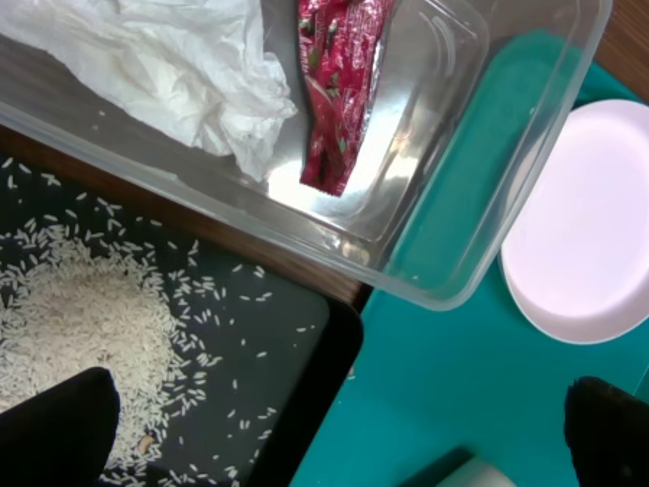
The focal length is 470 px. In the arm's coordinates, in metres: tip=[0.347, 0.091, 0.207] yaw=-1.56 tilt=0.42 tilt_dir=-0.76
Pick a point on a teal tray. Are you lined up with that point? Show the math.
Teal tray: pixel (463, 380)
Going straight down, the gripper lands at: (244, 232)
Offset right in the image ≈ 0.165 m
Offset up in the image ≈ -0.125 m
Image right, in the arm's axes = (cos(yaw), sin(yaw)) = (cos(-1.56), sin(-1.56)) = (0.011, -1.000)
Image up, in the arm's axes = (-sin(yaw), cos(yaw)) = (1.000, 0.011)
Move = offset right · image right + offset up · image up = 0.165 · (0.011, -1.000) + (-0.125) · (1.000, 0.011) = (-0.123, -0.166) m
Target = tip + move = (0.347, 0.091) + (-0.123, -0.166) = (0.224, -0.075) m
Distance to move = √((-0.123)² + (-0.166)²) = 0.207 m
Lined up (within 0.02 m)? 0.207 ≥ 0.02, so no
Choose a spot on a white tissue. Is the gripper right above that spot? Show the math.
White tissue: pixel (151, 29)
Going straight down, the gripper lands at: (244, 232)
Offset right in the image ≈ -0.047 m
Offset up in the image ≈ 0.109 m
Image right, in the arm's axes = (cos(yaw), sin(yaw)) = (cos(-1.56), sin(-1.56)) = (0.011, -1.000)
Image up, in the arm's axes = (-sin(yaw), cos(yaw)) = (1.000, 0.011)
Move = offset right · image right + offset up · image up = -0.047 · (0.011, -1.000) + 0.109 · (1.000, 0.011) = (0.108, 0.048) m
Target = tip + move = (0.347, 0.091) + (0.108, 0.048) = (0.455, 0.139) m
Distance to move = √(0.108² + 0.048²) = 0.118 m
Lined up (within 0.02 m)? 0.118 ≥ 0.02, so no
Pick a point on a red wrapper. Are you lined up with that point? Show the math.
Red wrapper: pixel (347, 0)
Going straight down, the gripper lands at: (244, 232)
Offset right in the image ≈ 0.054 m
Offset up in the image ≈ 0.131 m
Image right, in the arm's axes = (cos(yaw), sin(yaw)) = (cos(-1.56), sin(-1.56)) = (0.011, -1.000)
Image up, in the arm's axes = (-sin(yaw), cos(yaw)) = (1.000, 0.011)
Move = offset right · image right + offset up · image up = 0.054 · (0.011, -1.000) + 0.131 · (1.000, 0.011) = (0.132, -0.053) m
Target = tip + move = (0.347, 0.091) + (0.132, -0.053) = (0.479, 0.038) m
Distance to move = √(0.132² + (-0.053)²) = 0.142 m
Lined up (within 0.02 m)? 0.142 ≥ 0.02, so no
